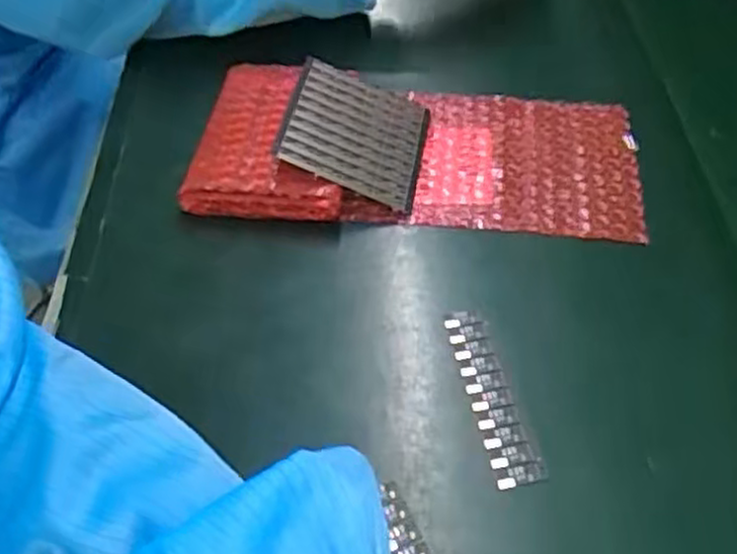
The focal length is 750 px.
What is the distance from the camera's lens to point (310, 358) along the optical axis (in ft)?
1.257

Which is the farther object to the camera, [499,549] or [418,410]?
[418,410]

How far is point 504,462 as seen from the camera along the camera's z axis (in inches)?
13.44

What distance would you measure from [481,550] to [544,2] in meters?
0.411

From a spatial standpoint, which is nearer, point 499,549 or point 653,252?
point 499,549

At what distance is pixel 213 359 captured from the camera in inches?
15.34

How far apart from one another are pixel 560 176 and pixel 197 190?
217 mm

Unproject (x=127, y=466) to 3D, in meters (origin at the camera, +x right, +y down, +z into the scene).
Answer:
(-0.088, 0.069, 0.273)

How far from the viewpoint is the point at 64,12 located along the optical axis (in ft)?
1.772

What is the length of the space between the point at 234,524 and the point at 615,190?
309mm

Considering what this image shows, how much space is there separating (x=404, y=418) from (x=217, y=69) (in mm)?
291

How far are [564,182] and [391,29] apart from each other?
249 mm

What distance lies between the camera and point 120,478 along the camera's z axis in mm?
269

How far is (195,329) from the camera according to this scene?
404mm

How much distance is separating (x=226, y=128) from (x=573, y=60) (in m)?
0.278

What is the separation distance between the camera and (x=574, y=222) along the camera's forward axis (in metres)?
0.434

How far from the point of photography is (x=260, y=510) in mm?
242

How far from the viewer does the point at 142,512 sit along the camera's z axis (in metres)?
0.260

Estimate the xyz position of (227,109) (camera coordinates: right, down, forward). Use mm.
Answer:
(-91, -108, 481)

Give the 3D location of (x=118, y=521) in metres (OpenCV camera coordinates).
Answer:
(-0.087, 0.085, 0.259)

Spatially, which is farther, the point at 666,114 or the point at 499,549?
the point at 666,114

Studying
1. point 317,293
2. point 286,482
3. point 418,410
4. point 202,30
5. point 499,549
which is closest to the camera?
point 286,482

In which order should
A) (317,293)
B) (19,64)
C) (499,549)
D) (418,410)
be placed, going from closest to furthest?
1. (499,549)
2. (418,410)
3. (317,293)
4. (19,64)
